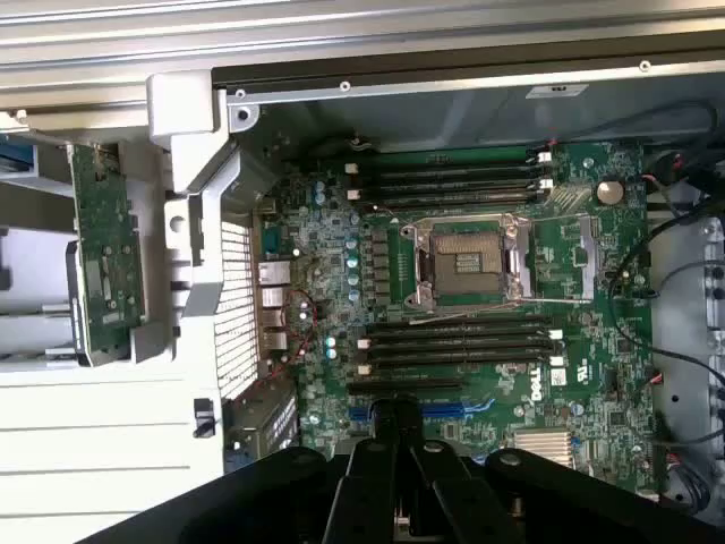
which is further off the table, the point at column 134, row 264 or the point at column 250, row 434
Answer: point at column 250, row 434
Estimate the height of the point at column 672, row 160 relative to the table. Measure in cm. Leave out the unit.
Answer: 3.3
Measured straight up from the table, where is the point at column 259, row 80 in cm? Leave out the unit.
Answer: 16.4
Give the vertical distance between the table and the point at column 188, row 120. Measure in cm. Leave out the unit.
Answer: 16.5
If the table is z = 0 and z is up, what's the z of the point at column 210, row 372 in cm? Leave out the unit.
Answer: 16.5
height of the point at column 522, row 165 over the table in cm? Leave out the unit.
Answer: 1.6
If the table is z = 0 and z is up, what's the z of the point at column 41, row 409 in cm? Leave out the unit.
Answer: 0.0
